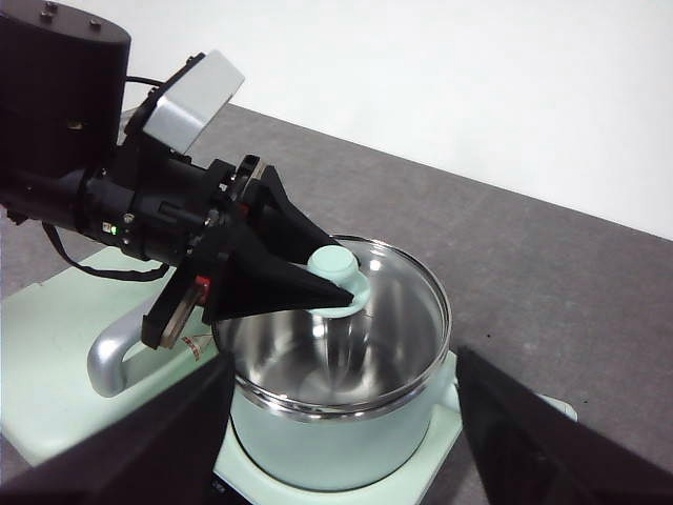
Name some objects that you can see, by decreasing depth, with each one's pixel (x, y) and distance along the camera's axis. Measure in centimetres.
mint green toy stove: [51, 403], 31.6 cm
mint green pot: [346, 475], 29.9 cm

